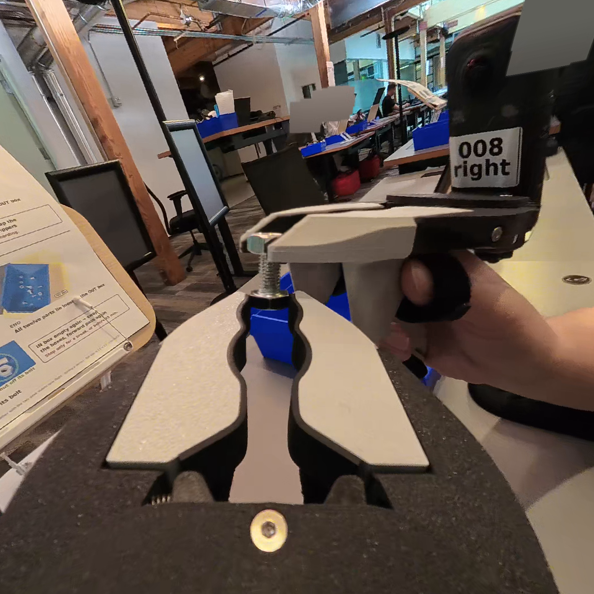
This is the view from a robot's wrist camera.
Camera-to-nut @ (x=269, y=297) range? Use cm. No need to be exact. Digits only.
13

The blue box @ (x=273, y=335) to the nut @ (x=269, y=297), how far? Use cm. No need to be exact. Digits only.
37

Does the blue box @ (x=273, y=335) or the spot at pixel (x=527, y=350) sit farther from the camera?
blue box @ (x=273, y=335)

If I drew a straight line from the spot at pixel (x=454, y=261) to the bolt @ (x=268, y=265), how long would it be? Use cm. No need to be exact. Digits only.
8

